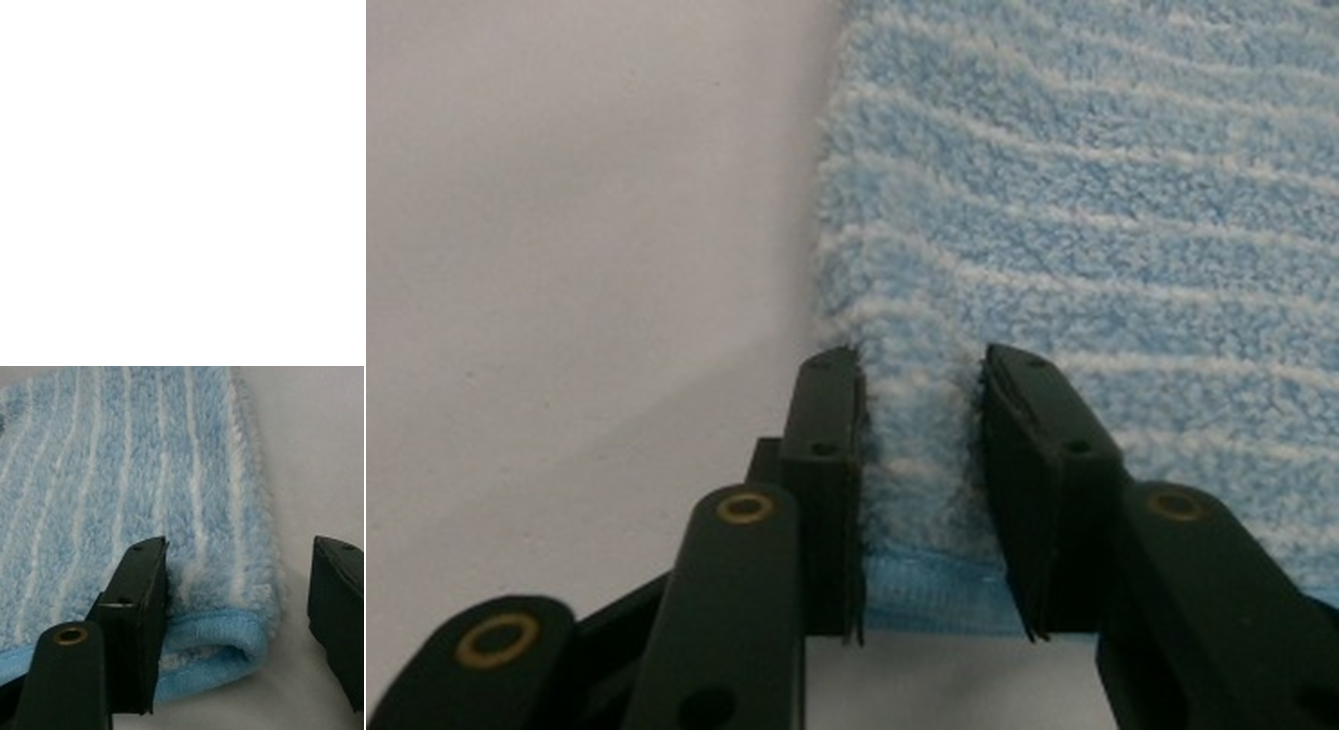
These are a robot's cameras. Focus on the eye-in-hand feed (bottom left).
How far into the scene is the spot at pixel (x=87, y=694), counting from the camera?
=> Approx. 5.5 cm.
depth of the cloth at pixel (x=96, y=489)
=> Approx. 16.1 cm.
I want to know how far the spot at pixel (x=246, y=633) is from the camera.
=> Approx. 8.8 cm.
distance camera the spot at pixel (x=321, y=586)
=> Approx. 8.5 cm.
